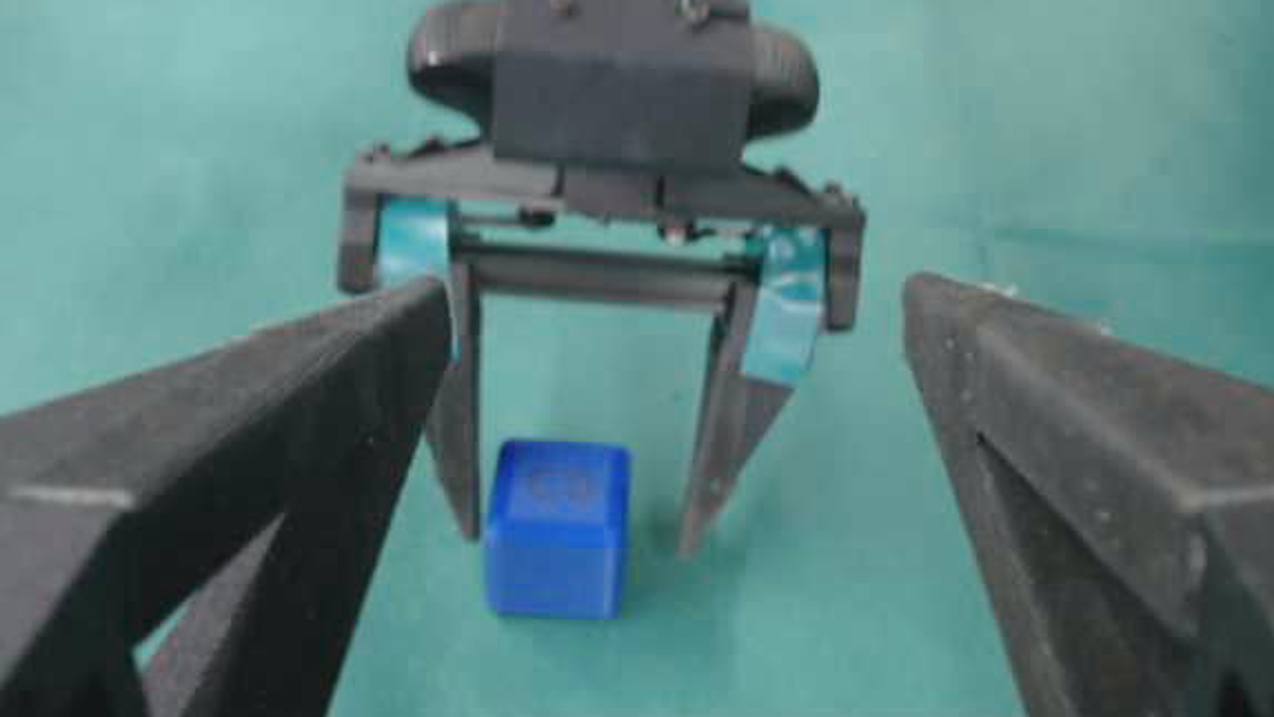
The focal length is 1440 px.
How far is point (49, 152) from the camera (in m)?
0.558
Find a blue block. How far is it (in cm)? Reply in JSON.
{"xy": [555, 538], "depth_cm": 39.5}
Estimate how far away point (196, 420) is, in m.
0.103
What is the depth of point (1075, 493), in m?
0.109
